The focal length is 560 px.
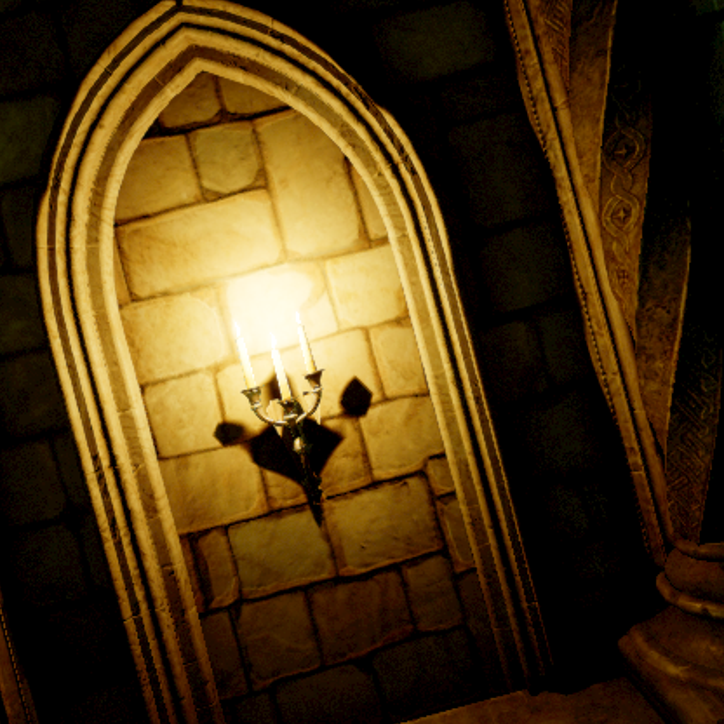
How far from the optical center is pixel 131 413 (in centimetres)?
304

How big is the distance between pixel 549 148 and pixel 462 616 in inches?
102

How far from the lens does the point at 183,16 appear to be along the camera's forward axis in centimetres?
292

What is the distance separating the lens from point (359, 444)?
10.3 feet

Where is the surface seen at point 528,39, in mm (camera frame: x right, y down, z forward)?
(854, -1663, 2859)

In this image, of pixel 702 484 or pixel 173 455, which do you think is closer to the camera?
pixel 702 484

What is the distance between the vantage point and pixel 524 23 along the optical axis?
2857 mm

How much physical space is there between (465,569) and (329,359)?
1410 mm

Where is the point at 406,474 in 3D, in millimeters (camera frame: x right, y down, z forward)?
(248, 633, 3140)

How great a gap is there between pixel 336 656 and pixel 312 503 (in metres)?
0.87

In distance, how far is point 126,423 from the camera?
3.04 m

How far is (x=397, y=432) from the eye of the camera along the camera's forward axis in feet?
10.3

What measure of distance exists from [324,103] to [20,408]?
2.28 meters

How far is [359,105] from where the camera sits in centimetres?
292

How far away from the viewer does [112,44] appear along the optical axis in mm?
2849

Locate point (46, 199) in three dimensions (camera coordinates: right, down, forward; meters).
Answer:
(-1.62, -0.83, 2.87)

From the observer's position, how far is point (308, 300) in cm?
313

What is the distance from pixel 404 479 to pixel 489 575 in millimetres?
690

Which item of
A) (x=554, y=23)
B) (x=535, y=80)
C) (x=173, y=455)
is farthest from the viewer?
(x=173, y=455)

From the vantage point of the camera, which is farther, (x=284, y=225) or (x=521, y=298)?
(x=284, y=225)

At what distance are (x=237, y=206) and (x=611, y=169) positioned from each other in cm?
194

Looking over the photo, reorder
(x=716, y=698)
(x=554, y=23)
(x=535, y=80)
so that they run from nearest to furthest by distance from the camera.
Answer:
(x=716, y=698) < (x=554, y=23) < (x=535, y=80)

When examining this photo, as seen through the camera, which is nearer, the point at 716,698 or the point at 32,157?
the point at 716,698
